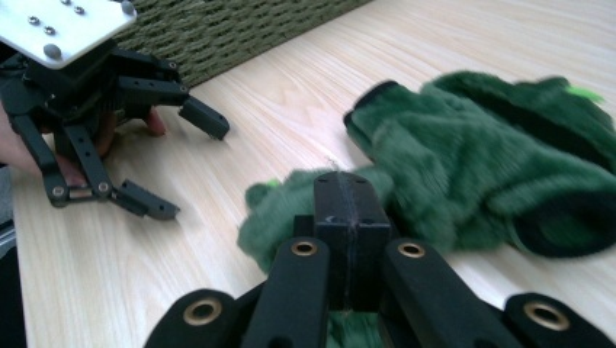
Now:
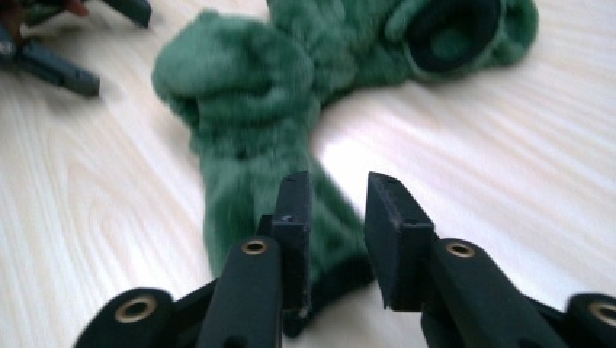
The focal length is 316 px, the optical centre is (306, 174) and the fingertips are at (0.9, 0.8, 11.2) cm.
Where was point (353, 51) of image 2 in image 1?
[457, 224]
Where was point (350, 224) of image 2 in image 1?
out of view
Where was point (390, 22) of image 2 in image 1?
[497, 199]
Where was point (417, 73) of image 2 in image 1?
[520, 247]
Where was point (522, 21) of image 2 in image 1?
out of view
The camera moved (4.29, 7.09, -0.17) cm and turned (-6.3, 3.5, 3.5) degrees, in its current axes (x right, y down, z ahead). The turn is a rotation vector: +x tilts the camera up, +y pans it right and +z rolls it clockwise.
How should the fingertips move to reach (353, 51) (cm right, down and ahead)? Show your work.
In image 1: (457, 224)
Lens distortion: small
With the camera's turn undone = (457, 224) rotated by (6.3, -3.5, -3.5) degrees = (434, 180)
Parallax in y = 180 − 51 = 129 px
Pixels from centre = 180 − 174 = 6 px
Depth = (focal length × move down − pixels from centre × move ahead) / parallax = (316 × 7.09 − 6 × (-0.17)) / 129 = (2240.44 − (-1.02)) / 129 = 2241.46 / 129 = 17.4 cm
Right of the camera = (x − centre x) × depth / focal length = (353 − 306) × 17.4 / 316 = 2.6 cm
Down from the camera = (y − centre y) × depth / focal length = (51 − 174) × 17.4 / 316 = -6.8 cm
Offset = (right, down, depth) − fingertips = (2.6, -6.8, 17.4) − (0.9, 0.8, 11.2) = (1.7, -7.6, 6.2) cm
Would closing now pinch that exact spot? no
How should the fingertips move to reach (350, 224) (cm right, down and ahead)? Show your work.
In image 1: out of view, so can't triangulate
Estimated depth ≈ 13.1 cm
Right of the camera = (x − centre x) × depth / focal length = (350 − 306) × 13.1 / 316 = 1.8 cm
Down from the camera = (y − centre y) × depth / focal length = (224 − 174) × 13.1 / 316 = 2.1 cm
Offset = (right, down, depth) − fingertips = (1.8, 2.1, 13.1) − (0.9, 0.8, 11.2) = (0.9, 1.3, 1.9) cm
Would closing now pinch that exact spot? maybe
